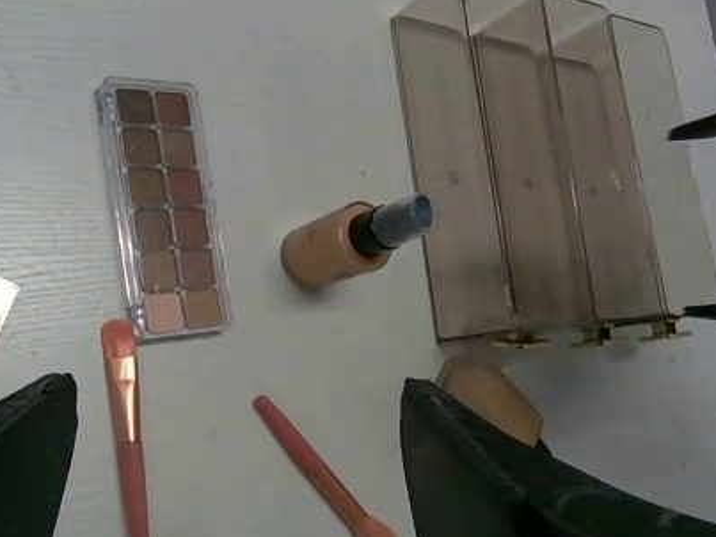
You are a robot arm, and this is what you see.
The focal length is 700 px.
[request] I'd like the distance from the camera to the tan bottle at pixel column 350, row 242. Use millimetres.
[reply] Depth: 342 mm.
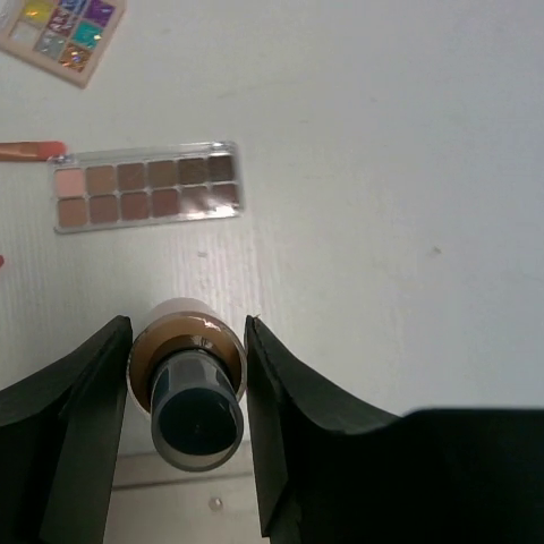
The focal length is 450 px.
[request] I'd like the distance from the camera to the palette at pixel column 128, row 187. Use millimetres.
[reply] Depth: 307 mm.
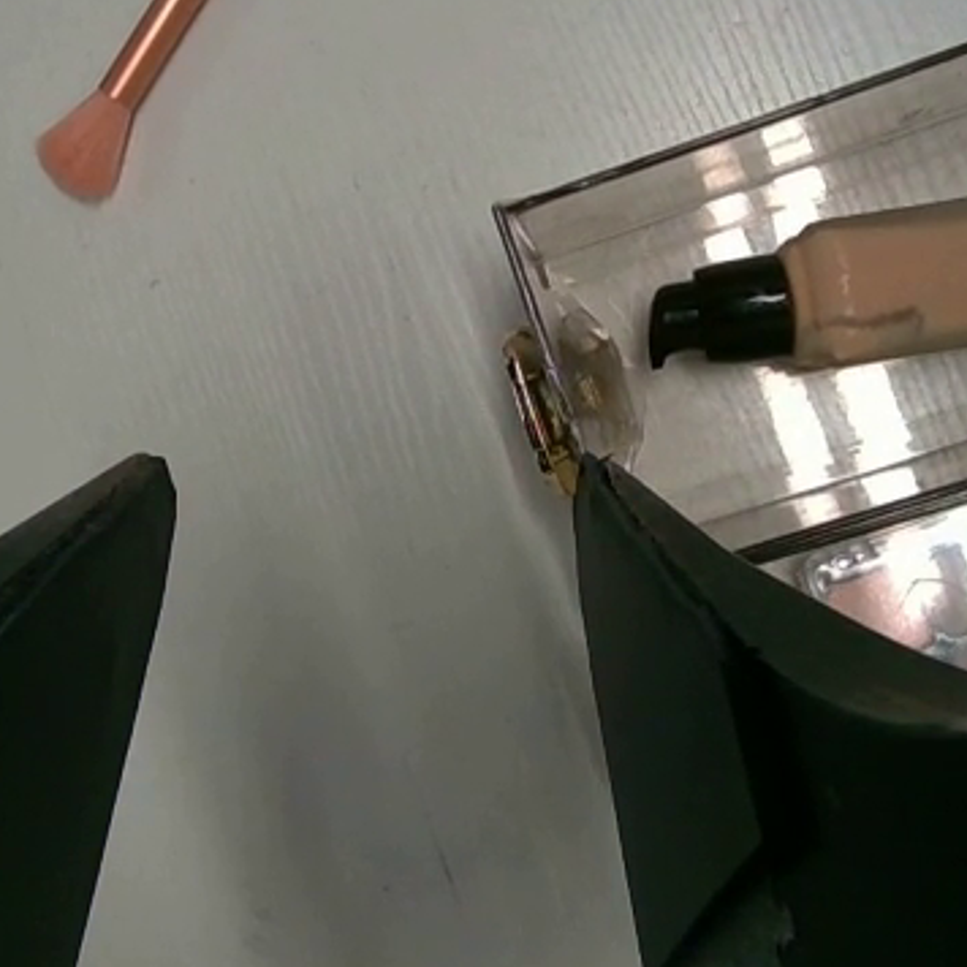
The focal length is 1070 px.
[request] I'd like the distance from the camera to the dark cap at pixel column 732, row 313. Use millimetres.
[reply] Depth: 234 mm.
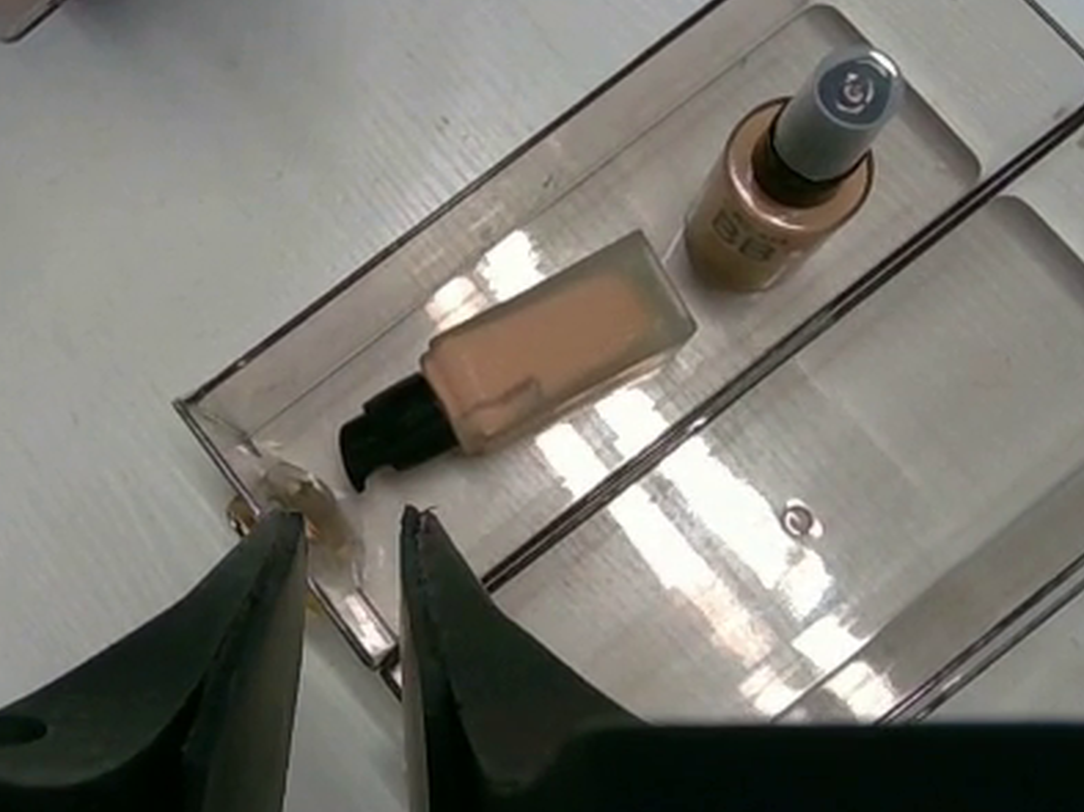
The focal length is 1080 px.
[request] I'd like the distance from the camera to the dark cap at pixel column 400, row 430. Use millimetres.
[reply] Depth: 290 mm.
